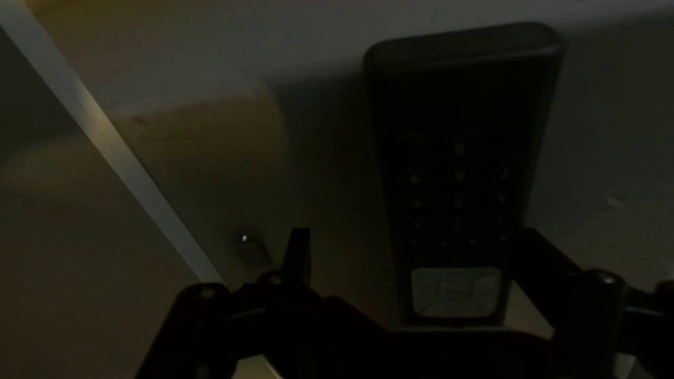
Find the distance between the silvery panel near (455, 291) and pixel (562, 227). In cm, please.
5.1

distance camera the silvery panel near (455, 291)
In cm, please.
15.6

depth of pixel (26, 125)
In cm, please.
13.8

How far into the scene is pixel (562, 227), counting from the camera? In cm, please.
15.7

Please verify whether the lens is less than 30 centimetres from pixel (9, 238). Write 1 for yes and 0 for no.
1

How much more remote from the camera is pixel (130, 130) than pixel (640, 30)? In cm, please.
4.1

